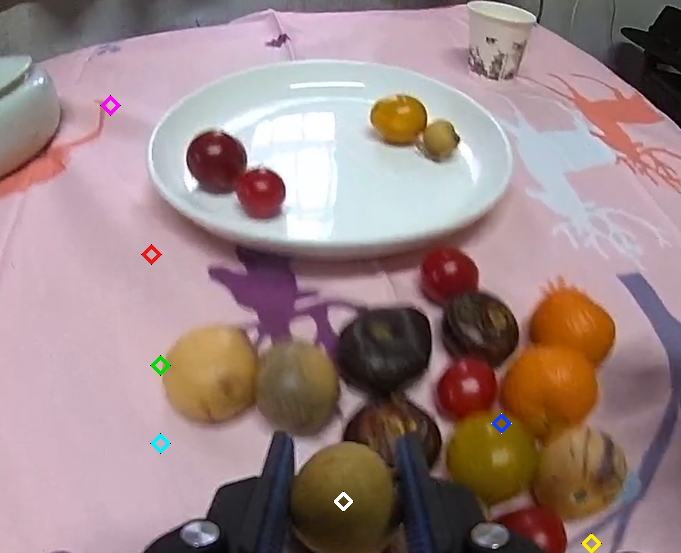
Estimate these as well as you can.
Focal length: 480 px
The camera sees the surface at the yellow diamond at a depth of 16.8 centimetres.
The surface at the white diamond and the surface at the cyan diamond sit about 13.6 centimetres from each other.
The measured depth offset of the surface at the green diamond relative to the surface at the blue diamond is 4.7 centimetres.
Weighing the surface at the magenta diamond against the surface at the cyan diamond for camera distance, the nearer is the surface at the cyan diamond.
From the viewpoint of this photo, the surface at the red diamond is 27.3 centimetres away.
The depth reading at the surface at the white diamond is 9.5 centimetres.
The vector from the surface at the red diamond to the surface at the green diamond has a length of 7.9 centimetres.
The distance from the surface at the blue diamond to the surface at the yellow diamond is 7.8 centimetres.
